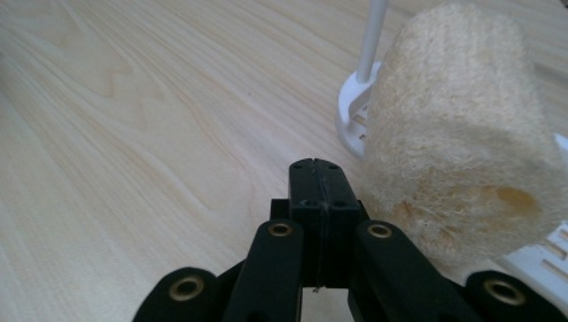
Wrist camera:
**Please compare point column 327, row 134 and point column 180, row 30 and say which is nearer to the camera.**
Point column 327, row 134.

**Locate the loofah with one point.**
column 456, row 141

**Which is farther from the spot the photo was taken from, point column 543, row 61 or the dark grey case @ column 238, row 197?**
I don't see any dark grey case in this image.

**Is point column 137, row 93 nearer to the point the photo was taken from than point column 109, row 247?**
Nope.

